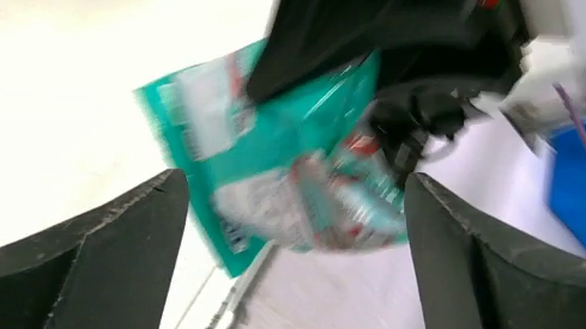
range to the teal packet from gripper tips: 7.4 centimeters.
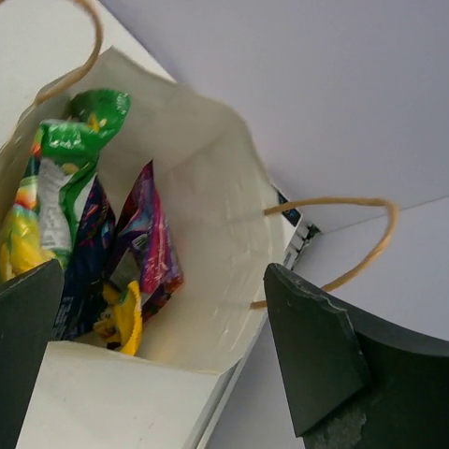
range to the packet located at [143, 256] from gripper tips: 19.6 centimeters.
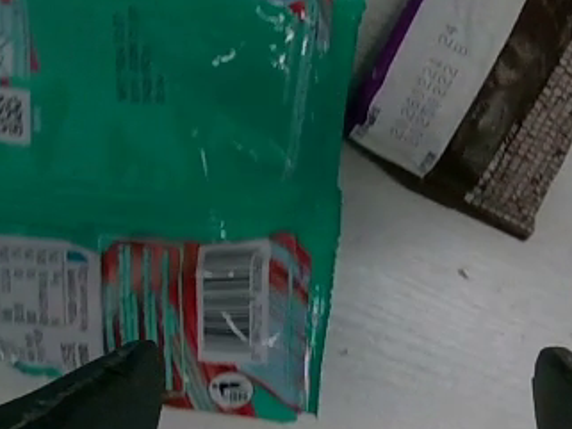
range to the teal packet located at [81, 98] from gripper tips: 8.4 centimeters.
